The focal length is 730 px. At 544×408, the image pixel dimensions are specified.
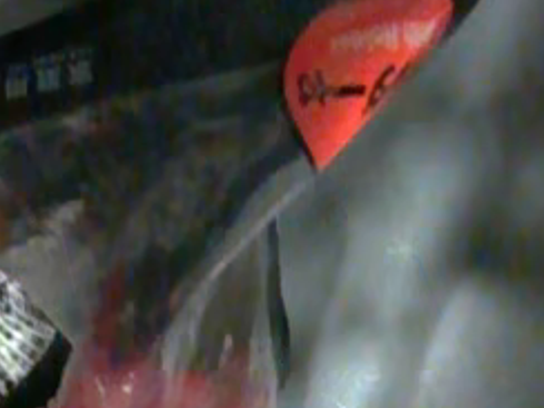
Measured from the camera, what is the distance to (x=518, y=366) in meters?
0.115

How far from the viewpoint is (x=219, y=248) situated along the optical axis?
7.2 centimetres

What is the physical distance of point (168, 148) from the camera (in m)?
0.070

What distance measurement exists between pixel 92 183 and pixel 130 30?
0.016 metres

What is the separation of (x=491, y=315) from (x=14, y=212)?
0.250ft

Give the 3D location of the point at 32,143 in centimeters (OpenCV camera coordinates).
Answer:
(-2.5, -0.6, 7.2)

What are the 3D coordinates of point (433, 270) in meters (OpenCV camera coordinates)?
(0.025, 0.010, 0.120)

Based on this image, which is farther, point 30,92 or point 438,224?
point 438,224

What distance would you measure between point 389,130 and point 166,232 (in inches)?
1.96

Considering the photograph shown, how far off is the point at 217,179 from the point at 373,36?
0.020 meters

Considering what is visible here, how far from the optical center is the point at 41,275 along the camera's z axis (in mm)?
73

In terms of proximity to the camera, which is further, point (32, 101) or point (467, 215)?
point (467, 215)

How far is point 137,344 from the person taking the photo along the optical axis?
7.4cm

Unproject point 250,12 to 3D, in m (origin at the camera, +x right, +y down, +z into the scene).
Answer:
(-0.002, -0.018, 0.071)

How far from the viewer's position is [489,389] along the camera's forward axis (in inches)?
4.65

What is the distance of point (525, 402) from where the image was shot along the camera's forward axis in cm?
11.4

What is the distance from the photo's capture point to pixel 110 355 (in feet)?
0.241

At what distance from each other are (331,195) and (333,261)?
0.011m

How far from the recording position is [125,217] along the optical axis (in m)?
0.071
